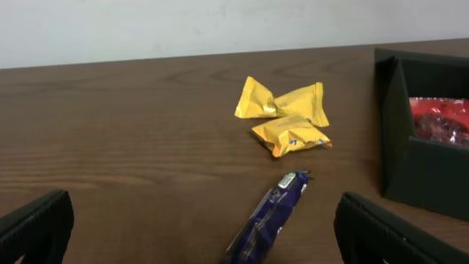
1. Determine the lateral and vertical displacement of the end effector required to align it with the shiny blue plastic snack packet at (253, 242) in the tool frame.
0.041 meters right, 0.116 meters down
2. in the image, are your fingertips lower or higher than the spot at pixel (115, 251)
higher
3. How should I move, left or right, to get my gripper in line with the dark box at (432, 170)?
right
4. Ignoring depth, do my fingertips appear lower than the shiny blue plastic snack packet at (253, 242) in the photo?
no
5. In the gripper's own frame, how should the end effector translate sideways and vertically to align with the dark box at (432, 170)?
0.196 meters right, 0.083 meters down
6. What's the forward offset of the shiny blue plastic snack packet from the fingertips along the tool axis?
around 0.078 meters
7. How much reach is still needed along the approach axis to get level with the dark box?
around 0.121 meters
